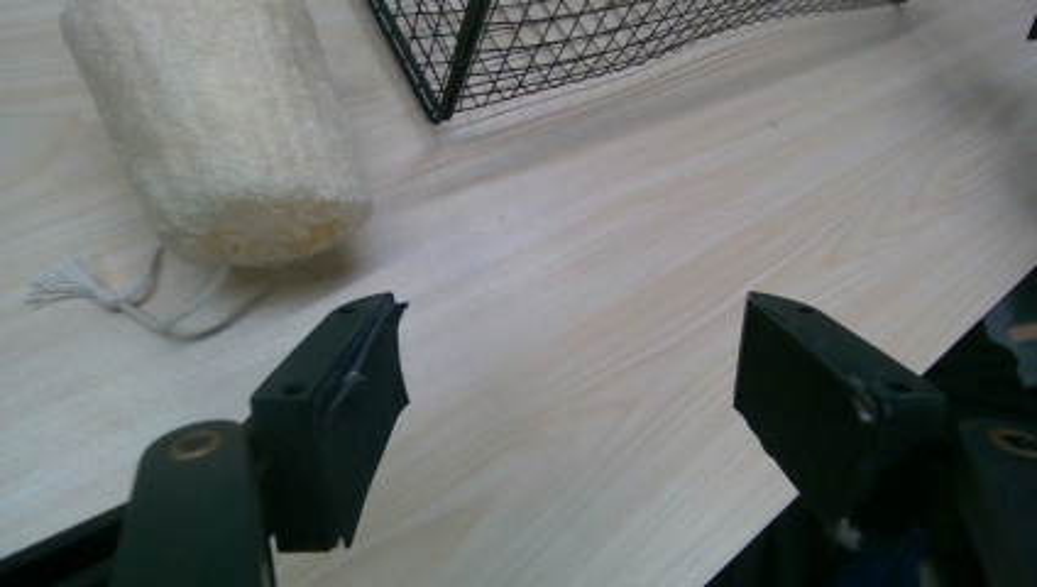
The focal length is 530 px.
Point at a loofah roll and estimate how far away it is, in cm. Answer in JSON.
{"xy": [214, 130], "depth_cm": 13.2}
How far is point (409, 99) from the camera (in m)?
0.22
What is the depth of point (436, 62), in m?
0.23
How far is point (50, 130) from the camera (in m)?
0.17
